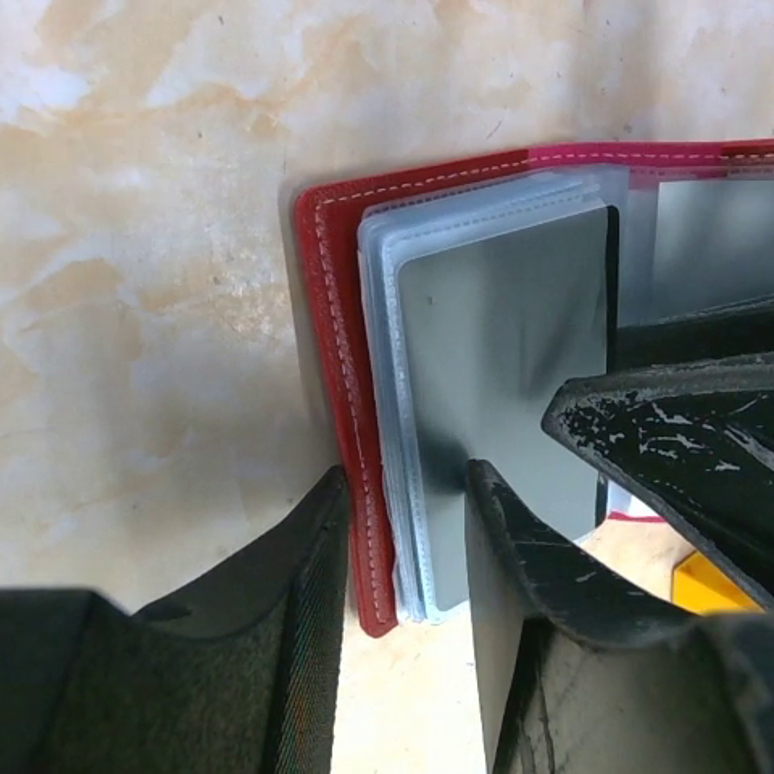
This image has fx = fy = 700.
How far should the hand move laterally to line up with the wallet at 482,258? Answer: Right: 0.5 in.
In the approach direction, what's the distance between the fingertips and the wallet at 482,258? Answer: Around 1.0 in.
